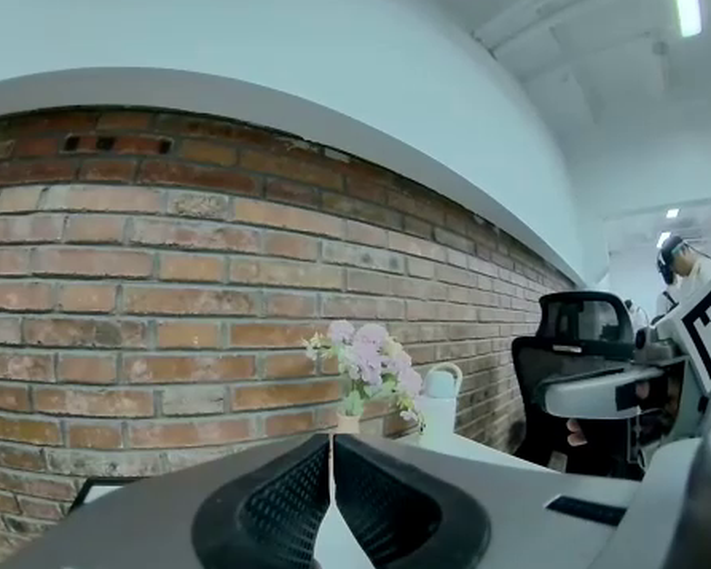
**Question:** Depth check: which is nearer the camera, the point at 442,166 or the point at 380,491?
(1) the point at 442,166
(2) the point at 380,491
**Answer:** (2) the point at 380,491

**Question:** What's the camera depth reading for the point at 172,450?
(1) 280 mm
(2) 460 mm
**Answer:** (1) 280 mm

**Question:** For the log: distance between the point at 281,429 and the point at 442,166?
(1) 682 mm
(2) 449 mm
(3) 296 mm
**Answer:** (1) 682 mm

